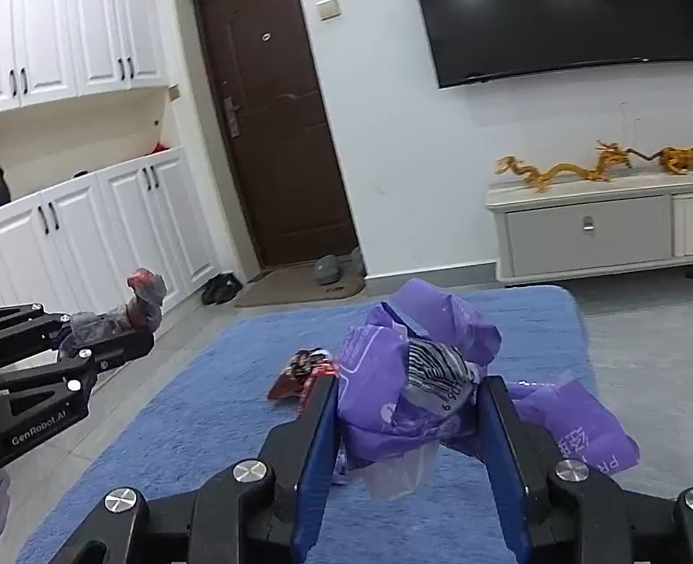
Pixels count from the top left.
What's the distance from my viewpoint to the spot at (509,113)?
It's about 1466 mm away.
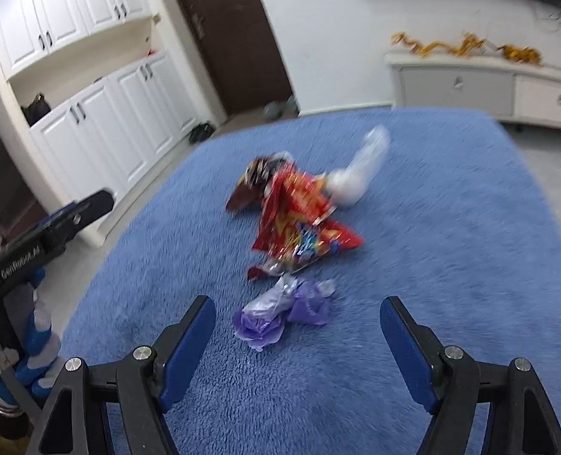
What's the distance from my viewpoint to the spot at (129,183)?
It's about 1652 mm away.
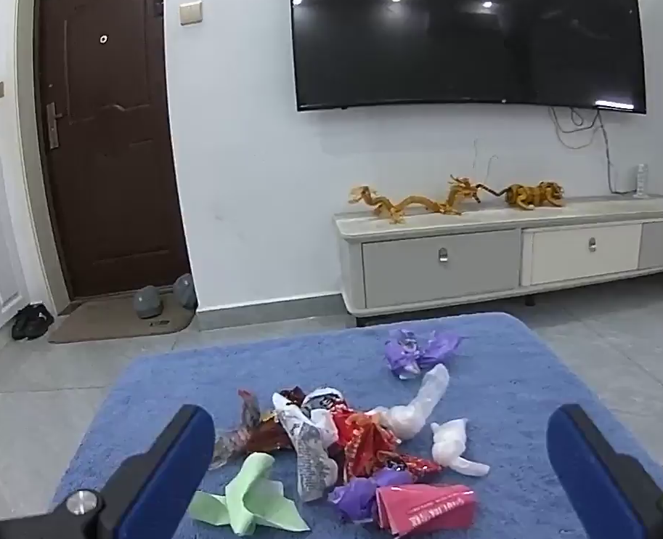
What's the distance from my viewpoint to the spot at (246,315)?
It's about 1786 mm away.
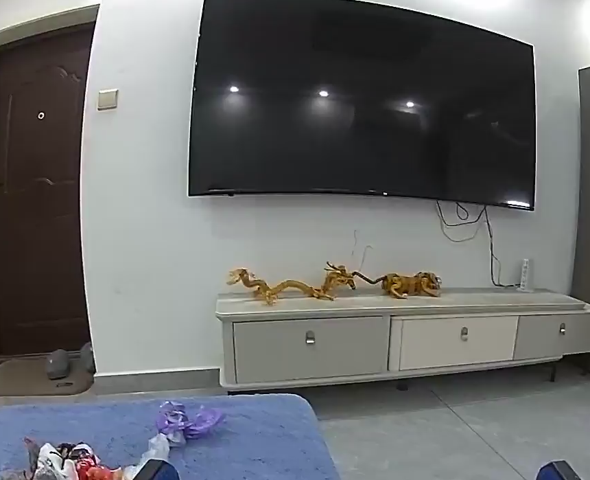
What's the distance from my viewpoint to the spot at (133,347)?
It's about 1688 mm away.
